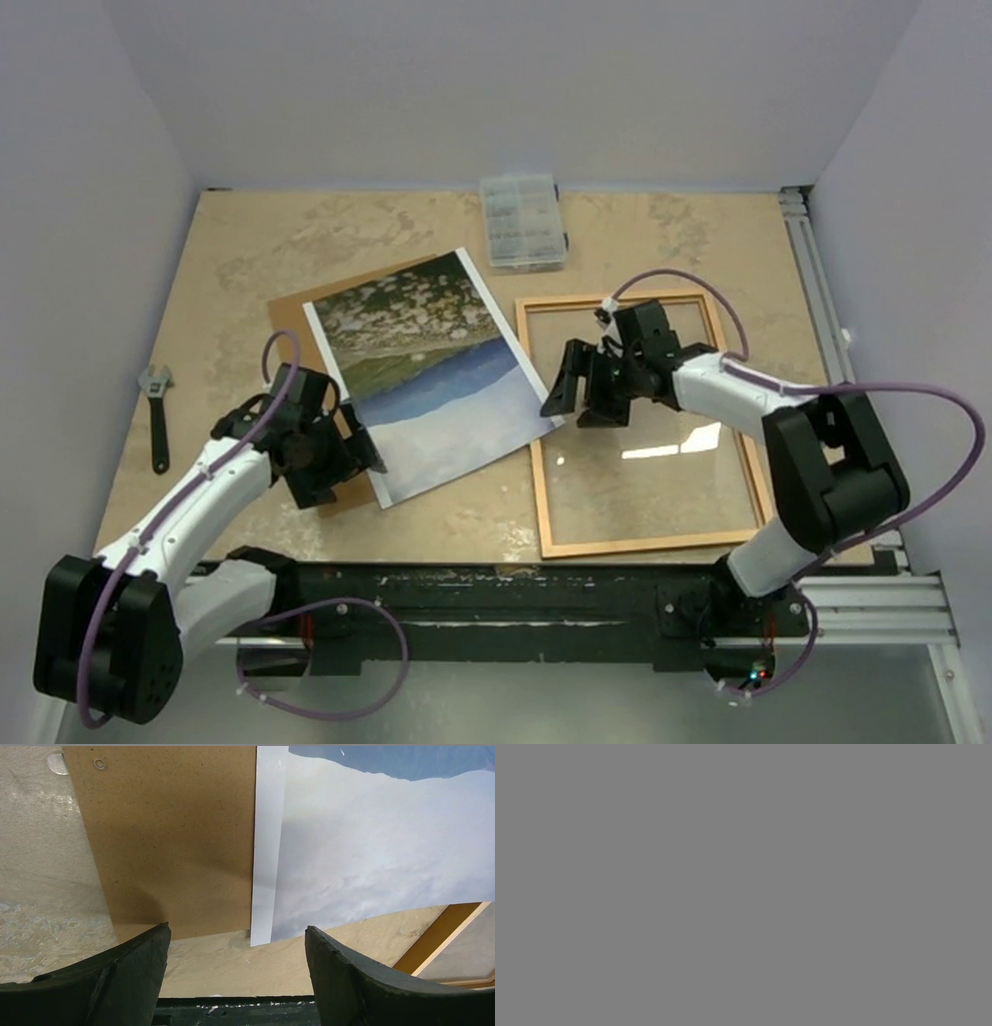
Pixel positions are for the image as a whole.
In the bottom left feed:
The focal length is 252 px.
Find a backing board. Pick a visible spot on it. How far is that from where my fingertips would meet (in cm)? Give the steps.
Where the fingertips would meet: pixel (238, 929), depth ≈ 14.8 cm
Backing board: pixel (170, 834), depth ≈ 12.5 cm
Forward = object depth − fingertip depth = 12.5 − 14.8 = -2.3 cm
Right of the fingertips ≈ -3.3 cm
Down from the fingertips ≈ -5.2 cm
Straight-line distance = √(forward² + right² + down²) = √((-2.3)² + (-3.3)² + (-5.2)²) = 6.6 cm
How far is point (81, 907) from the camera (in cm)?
13.5
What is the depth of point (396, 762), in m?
0.14
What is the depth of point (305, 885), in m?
0.17
